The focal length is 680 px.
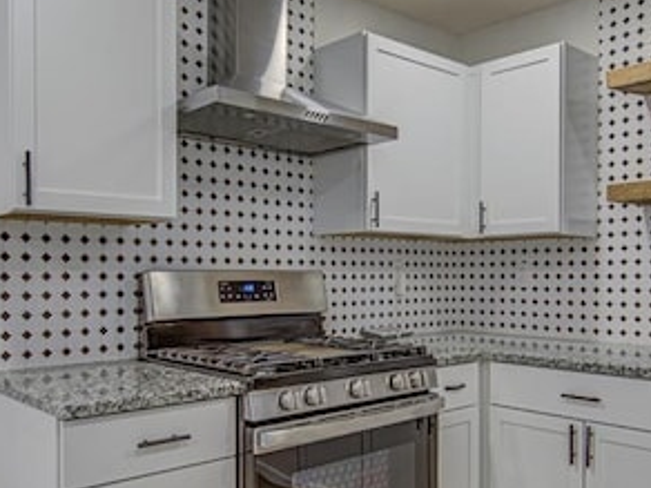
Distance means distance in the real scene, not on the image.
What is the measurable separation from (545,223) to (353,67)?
3.41ft

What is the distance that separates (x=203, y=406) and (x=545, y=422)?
4.55 ft

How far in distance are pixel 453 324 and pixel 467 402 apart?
98cm

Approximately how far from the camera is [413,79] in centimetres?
295

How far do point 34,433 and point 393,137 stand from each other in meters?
1.66

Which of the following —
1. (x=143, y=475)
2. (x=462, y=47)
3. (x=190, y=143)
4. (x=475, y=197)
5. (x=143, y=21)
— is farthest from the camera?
(x=462, y=47)

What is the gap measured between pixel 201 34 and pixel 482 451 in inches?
78.6

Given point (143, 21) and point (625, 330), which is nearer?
point (143, 21)

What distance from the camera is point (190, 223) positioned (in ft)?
8.55

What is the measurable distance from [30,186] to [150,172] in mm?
370

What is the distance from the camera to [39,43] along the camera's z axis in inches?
78.9

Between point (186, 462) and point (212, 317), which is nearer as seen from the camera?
point (186, 462)

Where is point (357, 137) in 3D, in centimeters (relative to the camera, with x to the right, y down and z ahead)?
(13, -41, 272)

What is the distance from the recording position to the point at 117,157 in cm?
213

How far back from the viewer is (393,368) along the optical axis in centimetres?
231

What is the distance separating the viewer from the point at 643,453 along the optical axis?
89.5 inches

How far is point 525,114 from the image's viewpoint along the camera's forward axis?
300cm

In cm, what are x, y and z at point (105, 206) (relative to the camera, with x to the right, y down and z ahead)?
(-66, -11, 210)

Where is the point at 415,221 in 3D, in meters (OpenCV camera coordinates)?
(0.39, -0.09, 2.95)

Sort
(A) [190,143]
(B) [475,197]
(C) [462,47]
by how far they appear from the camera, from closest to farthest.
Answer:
(A) [190,143] → (B) [475,197] → (C) [462,47]

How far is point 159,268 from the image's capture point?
8.18ft

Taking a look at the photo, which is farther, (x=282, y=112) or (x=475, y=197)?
(x=475, y=197)

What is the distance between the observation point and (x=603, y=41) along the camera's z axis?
10.2 feet
